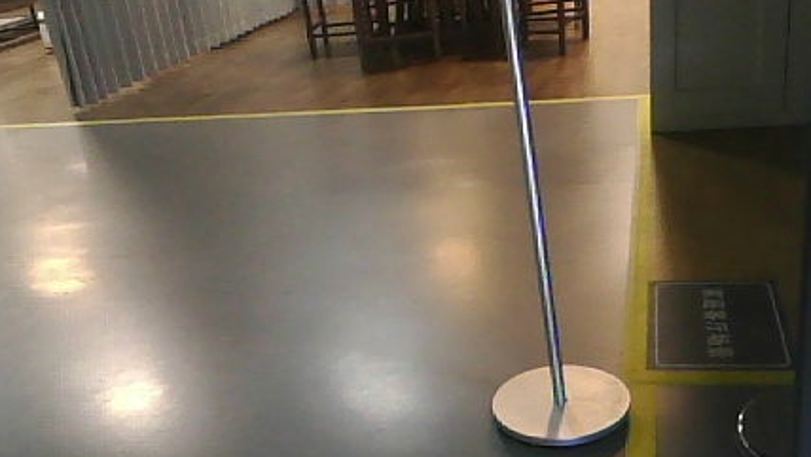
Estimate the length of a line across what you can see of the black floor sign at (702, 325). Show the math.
Real size ≈ 27.3 cm
Edges: (652, 325), (781, 325)
Apparent size = 781 − 652 = 129 px
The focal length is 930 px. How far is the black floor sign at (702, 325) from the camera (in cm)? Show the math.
Distance from the camera = focal length × real size ÷ apparent size = 930 × 27.3 ÷ 129 = 196.8 cm
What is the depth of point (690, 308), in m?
2.13
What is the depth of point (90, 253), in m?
2.88
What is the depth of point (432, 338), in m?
2.13
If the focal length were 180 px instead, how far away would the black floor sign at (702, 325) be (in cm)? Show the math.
Distance from the camera = focal length × real size ÷ apparent size = 180 × 27.3 ÷ 129 = 38.1 cm
